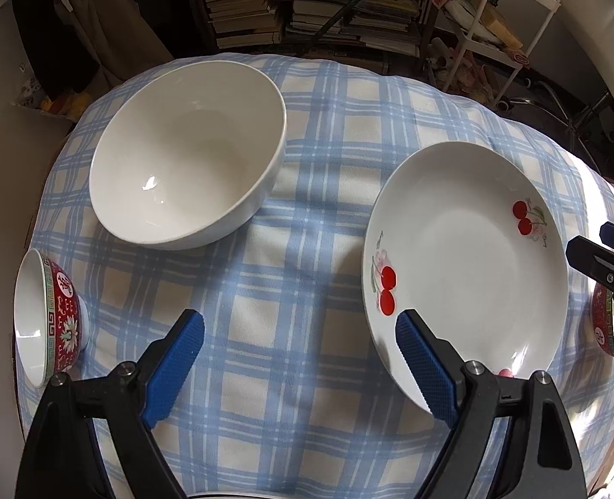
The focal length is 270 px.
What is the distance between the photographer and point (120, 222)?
13.4 cm

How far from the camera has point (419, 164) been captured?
153 mm

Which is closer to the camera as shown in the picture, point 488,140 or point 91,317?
point 91,317

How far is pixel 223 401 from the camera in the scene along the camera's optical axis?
0.147 m

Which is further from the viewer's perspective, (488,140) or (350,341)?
(488,140)

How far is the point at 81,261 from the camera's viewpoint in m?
0.175

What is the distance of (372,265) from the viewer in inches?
5.42

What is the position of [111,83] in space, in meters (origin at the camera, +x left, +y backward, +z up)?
(0.632, -0.566, 0.532)

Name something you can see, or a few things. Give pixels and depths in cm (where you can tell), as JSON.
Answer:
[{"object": "small red patterned bowl", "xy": [50, 317]}, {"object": "large white bowl", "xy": [191, 152], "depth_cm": 18.9}]

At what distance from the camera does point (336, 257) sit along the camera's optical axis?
16.7 centimetres

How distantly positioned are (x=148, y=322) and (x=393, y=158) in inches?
8.25

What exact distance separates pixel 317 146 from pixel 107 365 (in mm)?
235

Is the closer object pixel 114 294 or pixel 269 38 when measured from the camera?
pixel 114 294

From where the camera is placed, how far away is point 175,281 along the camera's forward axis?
0.548 feet

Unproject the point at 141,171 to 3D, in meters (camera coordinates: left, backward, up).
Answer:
(0.124, -0.167, 0.058)

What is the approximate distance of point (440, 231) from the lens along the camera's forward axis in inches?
6.58

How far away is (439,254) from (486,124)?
15.8cm
